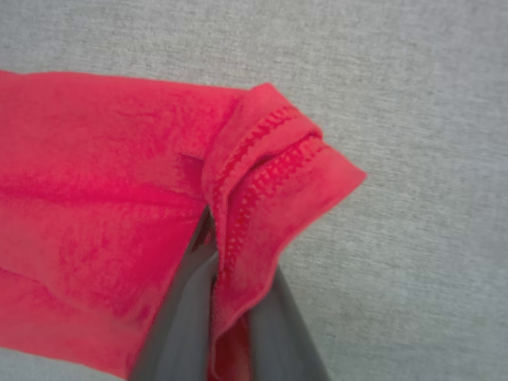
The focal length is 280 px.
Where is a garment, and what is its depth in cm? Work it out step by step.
Position in the image: (25, 167)
Opposite edges: (86, 365), (113, 77)
Apparent size = sqrt((113 - 86)^2 + (365 - 77)^2) = 289 px
True size ≈ 13.8 cm
Distance from the camera = focal length * true size / apparent size = 280 * 13.8 / 289 = 13.4 cm
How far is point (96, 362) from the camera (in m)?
0.13
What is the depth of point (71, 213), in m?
0.13
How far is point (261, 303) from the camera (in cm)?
6.3
